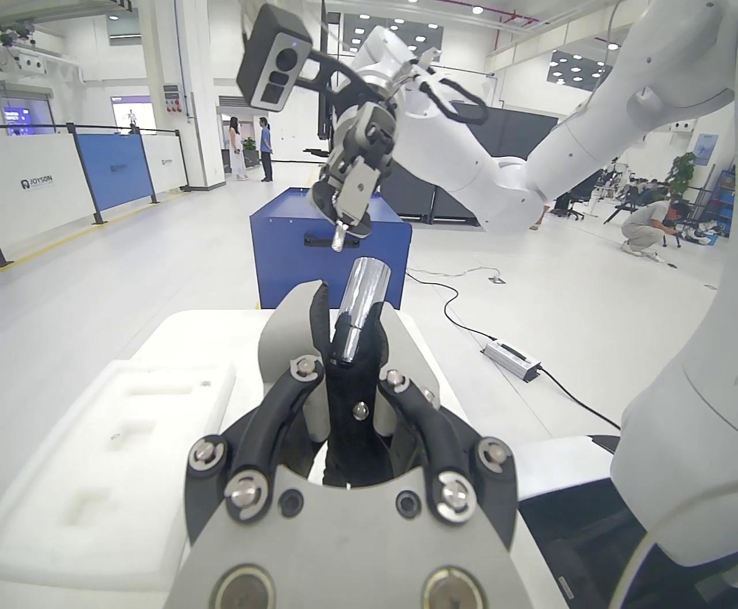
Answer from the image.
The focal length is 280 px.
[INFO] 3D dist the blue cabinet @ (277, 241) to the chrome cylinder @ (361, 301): 63.0 centimeters.
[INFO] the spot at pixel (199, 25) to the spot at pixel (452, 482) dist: 683.5 centimeters.
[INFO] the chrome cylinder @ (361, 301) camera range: 12.4 centimeters.
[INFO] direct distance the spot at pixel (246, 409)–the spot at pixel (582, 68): 892.7 centimeters.
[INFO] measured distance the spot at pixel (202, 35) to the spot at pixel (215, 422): 666.9 centimeters.
